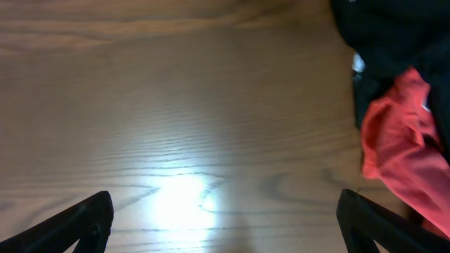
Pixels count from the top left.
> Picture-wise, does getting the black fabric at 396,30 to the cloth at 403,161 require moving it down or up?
down
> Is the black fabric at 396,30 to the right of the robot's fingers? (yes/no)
yes
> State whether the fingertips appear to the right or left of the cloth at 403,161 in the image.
left
